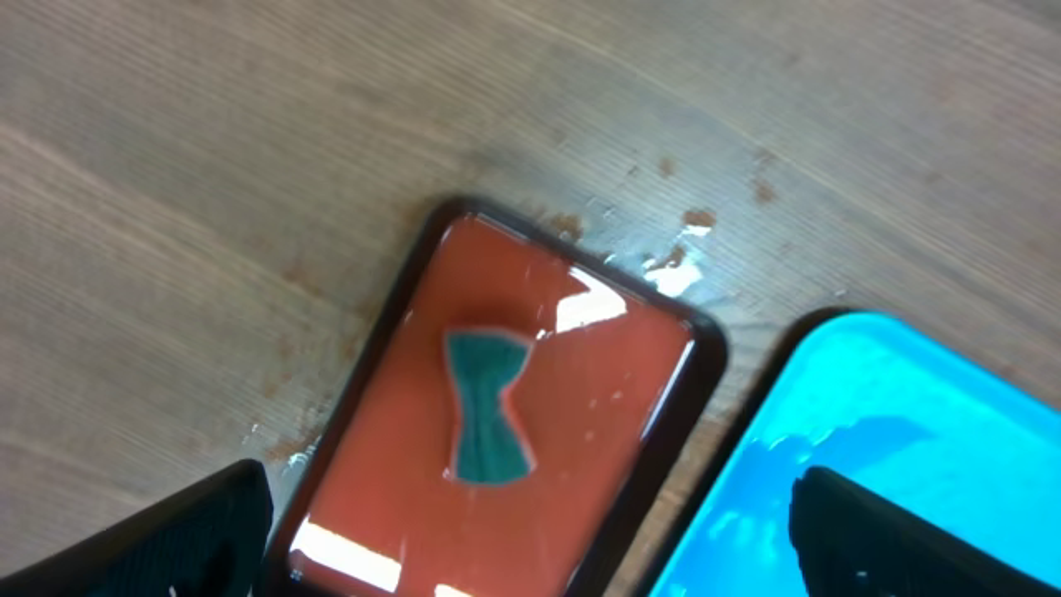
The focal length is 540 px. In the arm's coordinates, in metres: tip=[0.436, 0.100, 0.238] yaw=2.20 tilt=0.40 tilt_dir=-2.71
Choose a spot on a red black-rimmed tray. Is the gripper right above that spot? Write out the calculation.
Red black-rimmed tray: pixel (498, 299)
Where the gripper would land: (502, 334)
Error right in the image: about -0.003 m
Error up in the image: about 0.018 m
Image right, in the arm's axes = (cos(yaw), sin(yaw)) = (cos(2.20), sin(2.20)) = (-0.589, 0.808)
Image up, in the arm's axes = (-sin(yaw), cos(yaw)) = (-0.808, -0.589)
Move = error right * image right + error up * image up = -0.003 * (-0.589, 0.808) + 0.018 * (-0.808, -0.589) = (-0.013, -0.013) m
Target = tip + move = (0.436, 0.100) + (-0.013, -0.013) = (0.423, 0.087) m
Length of the move = sqrt((-0.013)^2 + (-0.013)^2) = 0.018 m
Lined up (within 0.02 m)? 0.018 < 0.02, so yes
